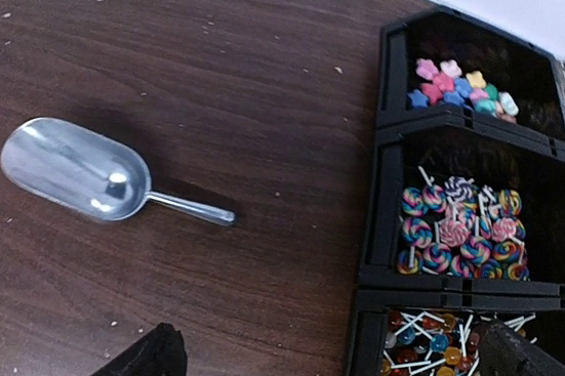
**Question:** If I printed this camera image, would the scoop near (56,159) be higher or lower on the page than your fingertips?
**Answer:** higher

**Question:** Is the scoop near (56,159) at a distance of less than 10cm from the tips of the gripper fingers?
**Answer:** nope

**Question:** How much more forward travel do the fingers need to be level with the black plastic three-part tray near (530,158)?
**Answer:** 16.7cm

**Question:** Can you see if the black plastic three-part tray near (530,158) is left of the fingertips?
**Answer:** nope

